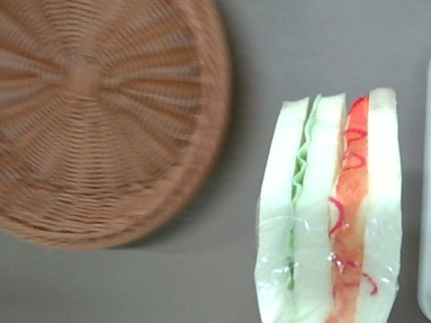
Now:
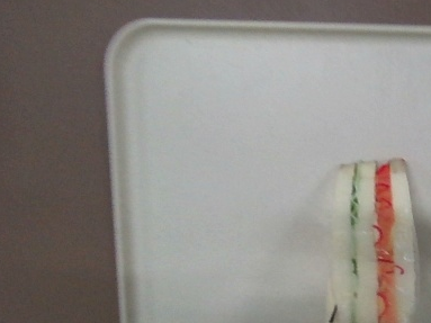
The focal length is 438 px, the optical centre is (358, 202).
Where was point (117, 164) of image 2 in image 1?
[427, 149]
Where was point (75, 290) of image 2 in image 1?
hidden
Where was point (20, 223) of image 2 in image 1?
hidden
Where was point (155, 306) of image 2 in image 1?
out of view
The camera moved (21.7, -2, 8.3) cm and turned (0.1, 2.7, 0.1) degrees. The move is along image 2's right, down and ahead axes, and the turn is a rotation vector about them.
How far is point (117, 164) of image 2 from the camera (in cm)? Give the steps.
Match in image 1: (427, 149)
Lens distortion: small
Without the rotation = (427, 149) rotated by (-0.1, -2.7, -0.1) degrees = (406, 150)
Shift in x = 406 - 117 = 289 px
Pixels from centre = 406 - 358 = 48 px
Depth = (focal length * move right - pixels from centre * move ahead) / shift = (438 * 21.7 - 48 * 8.3) / 289 = (9504.6 - 398.4) / 289 = 9106.2 / 289 = 31.5 cm
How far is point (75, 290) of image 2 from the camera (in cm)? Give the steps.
Match in image 1: hidden, so can't triangulate
Depth by eye ≈ 33.3 cm
